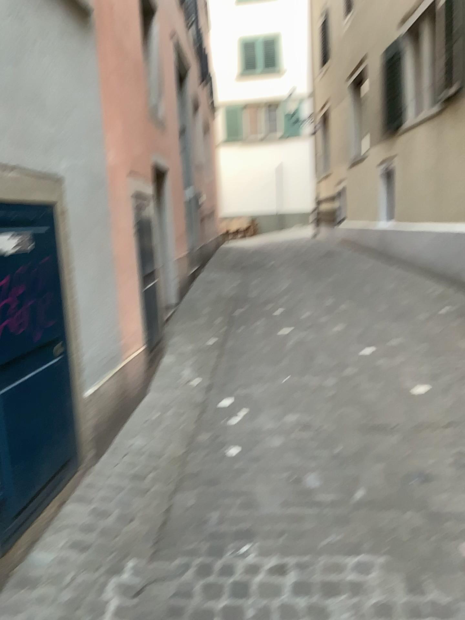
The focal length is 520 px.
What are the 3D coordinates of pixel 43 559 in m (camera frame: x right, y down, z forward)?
(-0.73, 0.97, 2.00)

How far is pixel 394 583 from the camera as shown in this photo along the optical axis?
1851mm

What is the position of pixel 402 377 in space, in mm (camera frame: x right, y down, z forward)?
(1200, 496, 3697)

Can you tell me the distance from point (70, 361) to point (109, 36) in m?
1.92

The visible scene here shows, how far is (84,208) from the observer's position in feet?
8.72

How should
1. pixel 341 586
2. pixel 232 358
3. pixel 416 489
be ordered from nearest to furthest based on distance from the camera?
1. pixel 341 586
2. pixel 416 489
3. pixel 232 358

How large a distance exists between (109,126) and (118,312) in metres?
1.08

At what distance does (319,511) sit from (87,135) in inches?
85.4

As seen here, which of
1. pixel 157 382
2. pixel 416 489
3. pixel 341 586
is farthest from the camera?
pixel 157 382

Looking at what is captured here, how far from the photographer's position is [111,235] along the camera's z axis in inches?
119

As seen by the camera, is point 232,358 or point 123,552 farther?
point 232,358

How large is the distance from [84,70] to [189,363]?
234 centimetres

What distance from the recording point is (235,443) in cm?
294

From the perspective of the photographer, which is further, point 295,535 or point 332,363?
point 332,363

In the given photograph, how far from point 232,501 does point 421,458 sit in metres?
1.00

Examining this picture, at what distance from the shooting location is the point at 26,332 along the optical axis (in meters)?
2.04

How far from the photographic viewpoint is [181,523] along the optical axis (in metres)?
2.26

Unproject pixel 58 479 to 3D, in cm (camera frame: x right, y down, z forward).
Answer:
(-77, 75, 227)

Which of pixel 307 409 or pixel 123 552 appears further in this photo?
pixel 307 409

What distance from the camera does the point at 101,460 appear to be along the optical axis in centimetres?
269

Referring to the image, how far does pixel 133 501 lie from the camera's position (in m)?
2.40

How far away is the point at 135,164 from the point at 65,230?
1466 millimetres

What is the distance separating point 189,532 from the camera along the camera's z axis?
220cm
